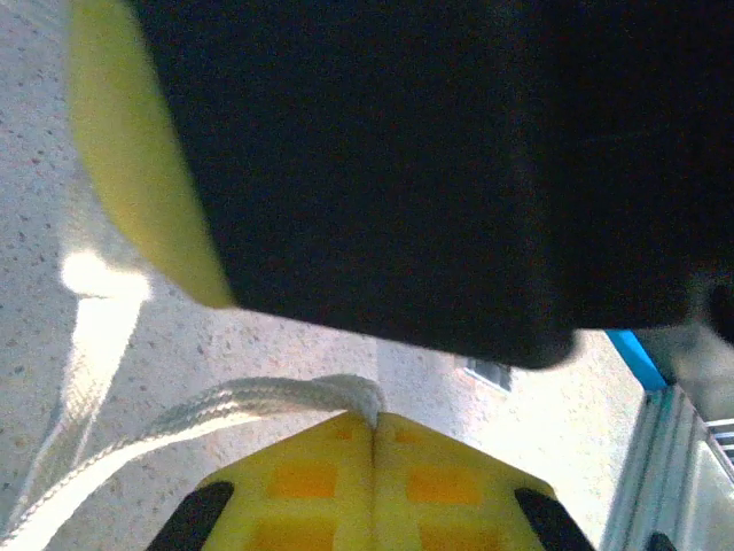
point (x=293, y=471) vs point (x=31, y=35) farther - point (x=31, y=35)
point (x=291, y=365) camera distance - 27.8 centimetres
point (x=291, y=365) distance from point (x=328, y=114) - 25.5 centimetres
